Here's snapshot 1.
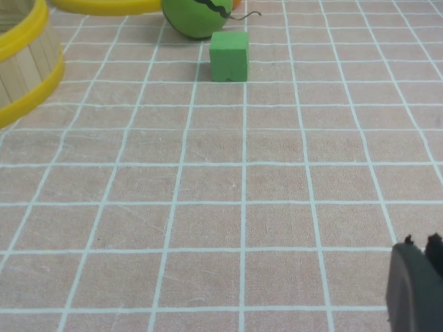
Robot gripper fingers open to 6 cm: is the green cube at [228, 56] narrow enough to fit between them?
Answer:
yes
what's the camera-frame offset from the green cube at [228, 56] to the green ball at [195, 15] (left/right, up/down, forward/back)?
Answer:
left: 3.6 cm / up: 5.3 cm / forward: 4.3 cm
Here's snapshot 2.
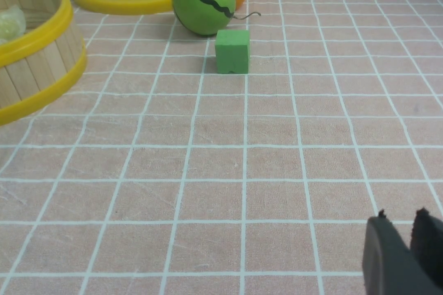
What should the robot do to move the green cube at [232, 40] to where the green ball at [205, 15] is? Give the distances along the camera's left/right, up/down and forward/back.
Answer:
left: 3.4 cm / up: 4.1 cm / forward: 4.2 cm
